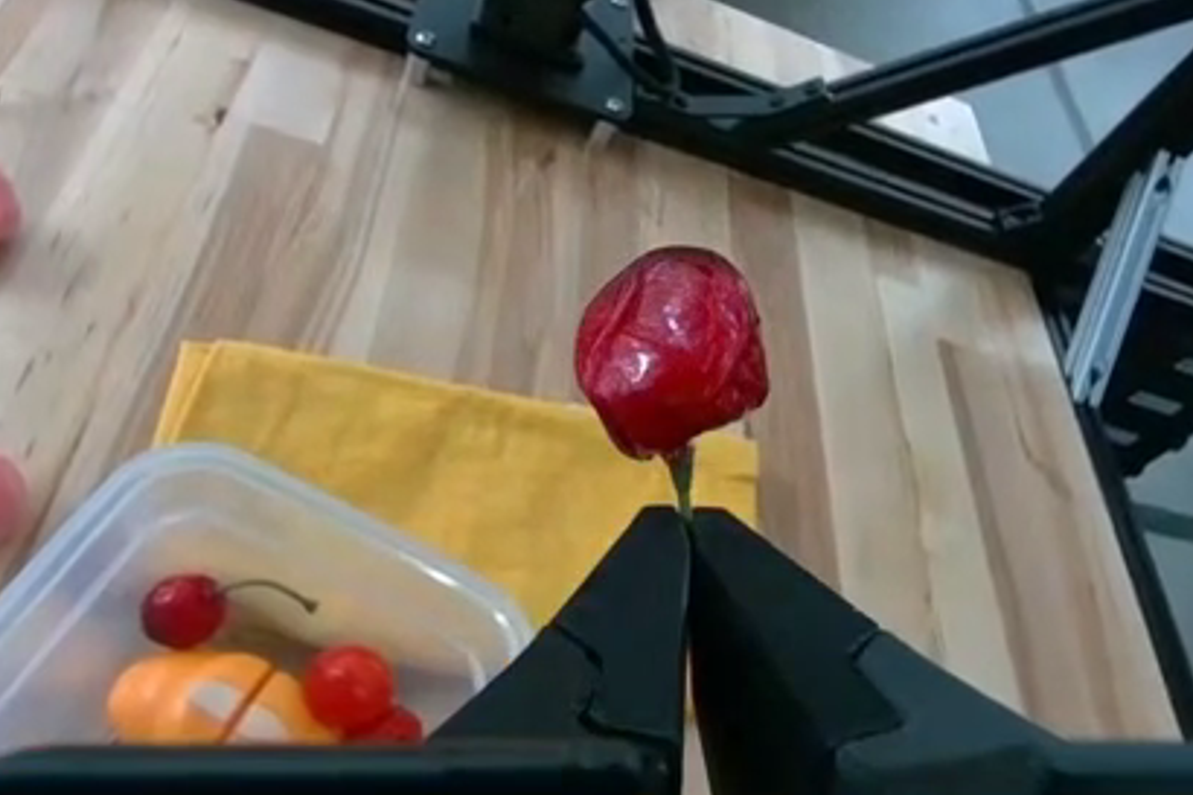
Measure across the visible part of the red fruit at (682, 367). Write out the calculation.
True size ≈ 2.2 cm
Edge pixels: (609, 438), (752, 300)
Size in the image = √((752 - 609)² + (438 - 300)²) = 199 px
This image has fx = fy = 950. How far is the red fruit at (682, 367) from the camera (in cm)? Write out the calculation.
Distance = focal length · true size / size in the image = 950 · 2.2 / 199 = 10.5 cm
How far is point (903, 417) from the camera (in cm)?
50.4
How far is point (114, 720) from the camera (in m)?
0.276
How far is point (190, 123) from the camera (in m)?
0.430
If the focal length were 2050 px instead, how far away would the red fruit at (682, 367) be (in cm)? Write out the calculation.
Distance = focal length · true size / size in the image = 2050 · 2.2 / 199 = 22.7 cm
